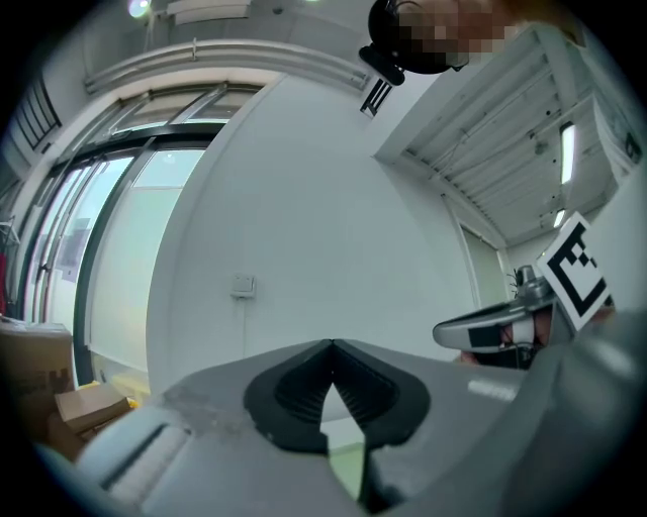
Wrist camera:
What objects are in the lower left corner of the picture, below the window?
They are brown cardboard boxes.
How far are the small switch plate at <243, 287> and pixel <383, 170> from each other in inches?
The distance is about 52.7 in.
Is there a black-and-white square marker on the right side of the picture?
Yes, a black-and-white square marker is on the right side.
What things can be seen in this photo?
The photo shows a gripper with black fingers, a second hand-held device, a patterned marker, cardboard boxes, a large window, a white wall, ceiling lights and part of a person.
